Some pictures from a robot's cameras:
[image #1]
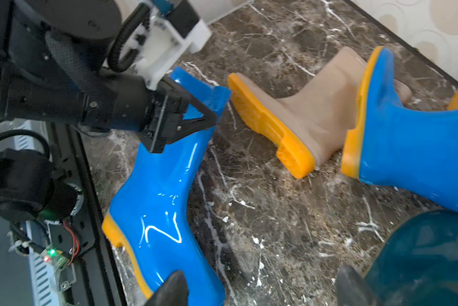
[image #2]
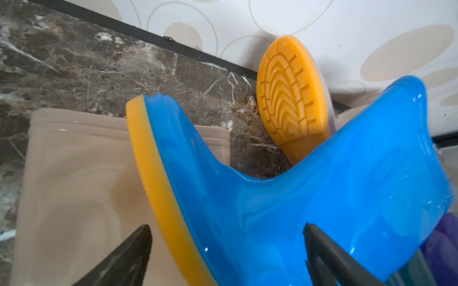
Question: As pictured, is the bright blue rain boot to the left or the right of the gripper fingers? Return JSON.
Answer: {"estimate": "right"}

